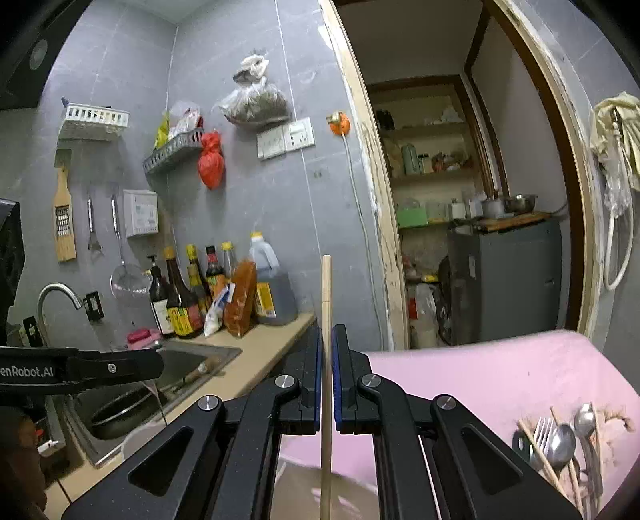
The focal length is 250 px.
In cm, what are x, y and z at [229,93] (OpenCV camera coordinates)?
(-32.1, -61.3, 64.6)

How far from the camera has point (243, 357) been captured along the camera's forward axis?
0.484 meters

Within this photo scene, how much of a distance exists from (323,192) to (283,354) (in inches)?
16.43

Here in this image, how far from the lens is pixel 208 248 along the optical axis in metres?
0.723

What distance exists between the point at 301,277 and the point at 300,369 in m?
0.612

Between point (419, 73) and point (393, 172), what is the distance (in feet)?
3.053

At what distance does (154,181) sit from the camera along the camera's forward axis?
741mm

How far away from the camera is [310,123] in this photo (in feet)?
1.939

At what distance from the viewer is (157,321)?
0.633 m

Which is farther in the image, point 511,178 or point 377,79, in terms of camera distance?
point 377,79

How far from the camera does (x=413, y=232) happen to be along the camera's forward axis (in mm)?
1831

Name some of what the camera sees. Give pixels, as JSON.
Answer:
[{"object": "wooden chopstick", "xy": [326, 288]}]

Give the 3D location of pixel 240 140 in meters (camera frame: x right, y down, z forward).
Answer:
(-0.257, -0.410, 0.668)

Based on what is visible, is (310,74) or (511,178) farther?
(511,178)

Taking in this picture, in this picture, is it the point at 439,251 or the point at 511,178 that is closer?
the point at 511,178

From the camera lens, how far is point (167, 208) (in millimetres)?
802

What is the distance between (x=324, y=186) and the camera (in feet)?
2.049

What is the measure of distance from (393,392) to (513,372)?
0.323m
